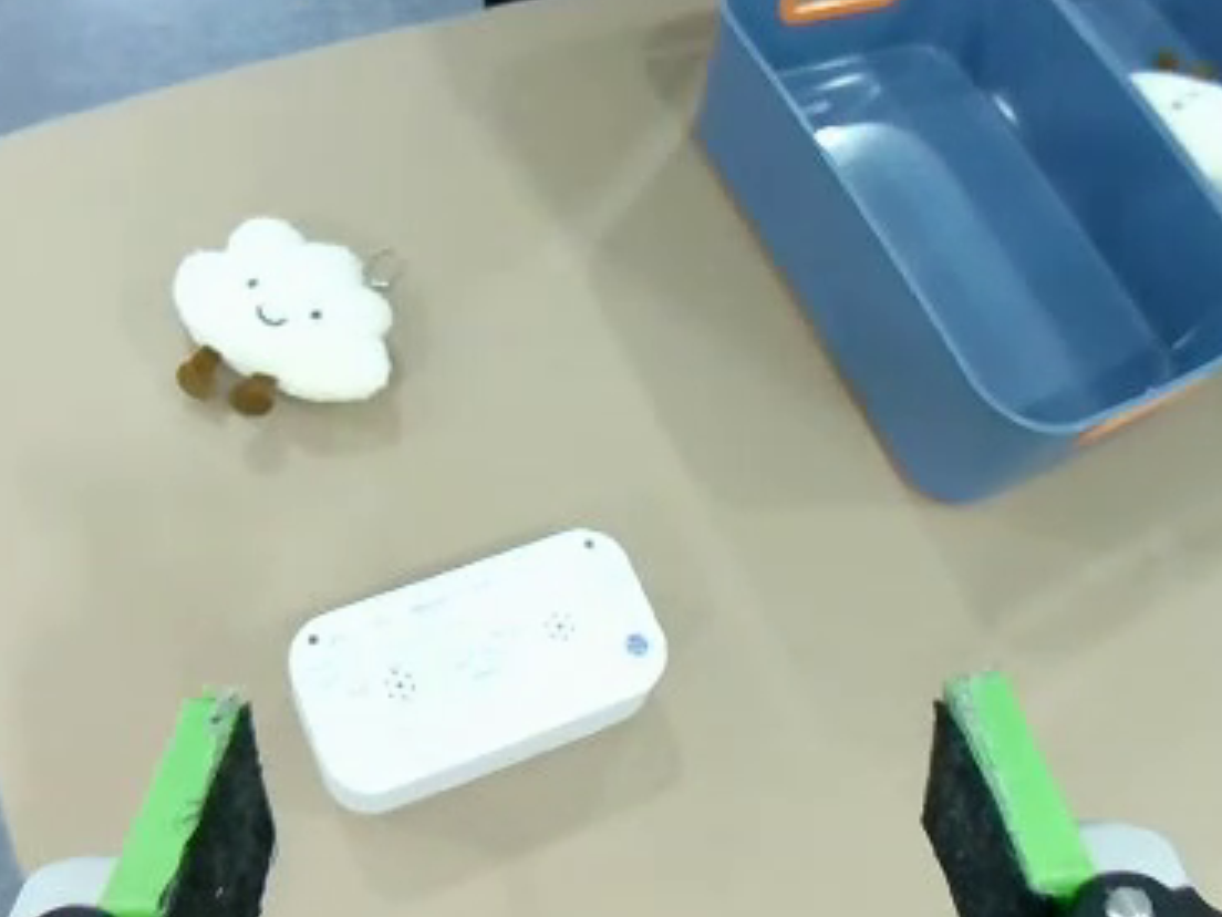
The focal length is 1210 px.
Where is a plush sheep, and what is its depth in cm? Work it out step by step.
Pixel: (287, 304)
Opposite edges: (185, 319), (391, 311)
Size in the image = √((391 − 185)² + (319 − 311)²) = 206 px
Real size ≈ 9.0 cm
Distance from the camera = focal length × real size / size in the image = 1210 × 9.0 / 206 = 52.9 cm
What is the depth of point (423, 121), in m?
0.608
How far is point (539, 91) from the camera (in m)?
0.630
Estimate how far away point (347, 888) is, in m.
0.429
